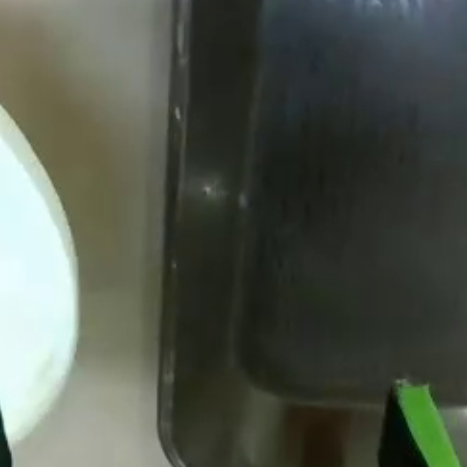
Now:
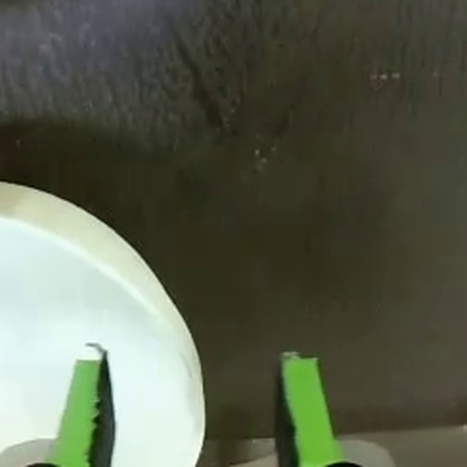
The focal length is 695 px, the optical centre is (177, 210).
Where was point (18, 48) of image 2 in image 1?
out of view
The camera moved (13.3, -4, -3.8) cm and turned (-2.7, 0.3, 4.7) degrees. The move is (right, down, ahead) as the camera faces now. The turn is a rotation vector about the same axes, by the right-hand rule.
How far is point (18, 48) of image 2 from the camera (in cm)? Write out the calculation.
Match in image 1: out of view, so can't triangulate
Estimated depth: about 17.1 cm
